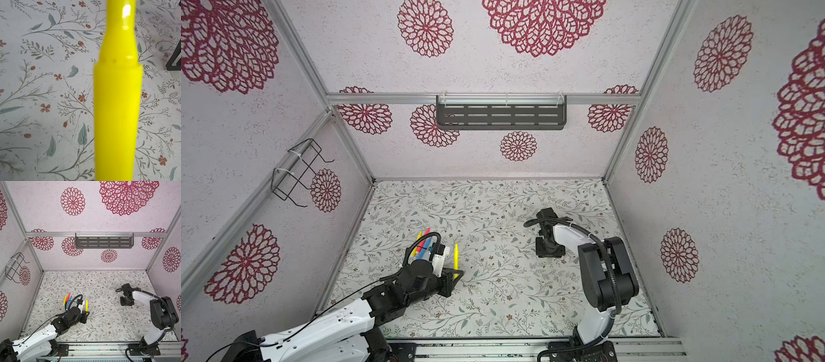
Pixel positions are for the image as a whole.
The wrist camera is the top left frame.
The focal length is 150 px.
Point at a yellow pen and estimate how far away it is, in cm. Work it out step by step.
Position in the image: (116, 109)
Endpoints: (94, 104), (140, 104)
Apparent size = 140 − 94 = 46 px
Real size ≈ 1.6 cm
Distance from the camera = focal length × real size ÷ apparent size = 150 × 1.6 ÷ 46 = 5.2 cm
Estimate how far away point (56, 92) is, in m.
0.234
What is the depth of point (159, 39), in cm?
42.4
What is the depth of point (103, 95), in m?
0.049
